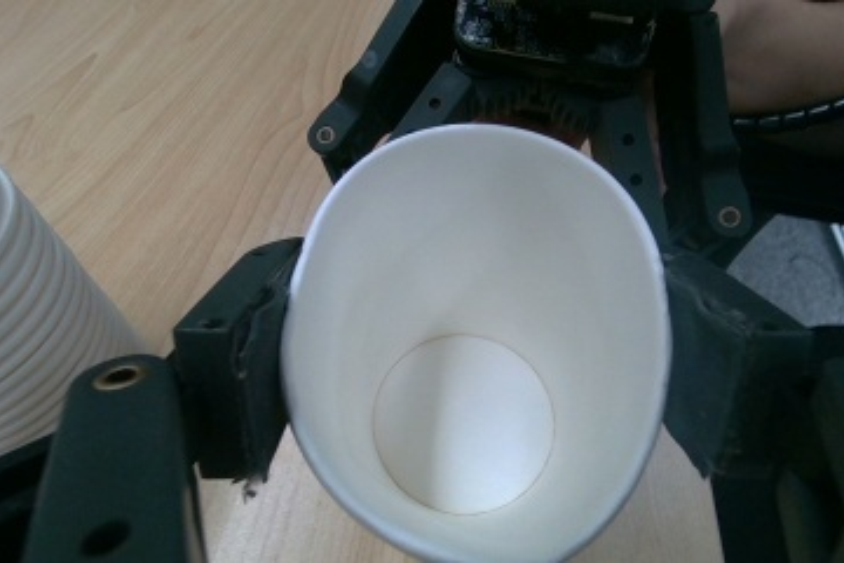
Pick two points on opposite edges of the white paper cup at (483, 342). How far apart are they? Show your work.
Physical span ≈ 6.4 cm
Endpoints: (284, 342), (669, 342)
Apparent span = 669 - 284 = 385 px
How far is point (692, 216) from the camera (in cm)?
12.7
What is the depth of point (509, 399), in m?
0.119
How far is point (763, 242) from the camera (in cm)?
115.4
